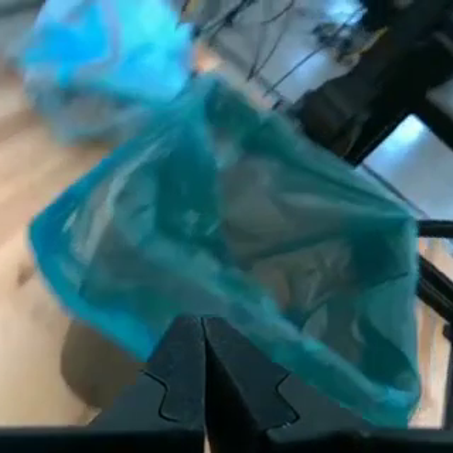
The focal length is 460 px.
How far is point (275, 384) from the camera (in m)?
0.070
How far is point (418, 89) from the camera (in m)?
0.889
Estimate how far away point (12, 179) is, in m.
0.516
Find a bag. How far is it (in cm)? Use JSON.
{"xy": [106, 55], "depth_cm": 50.5}
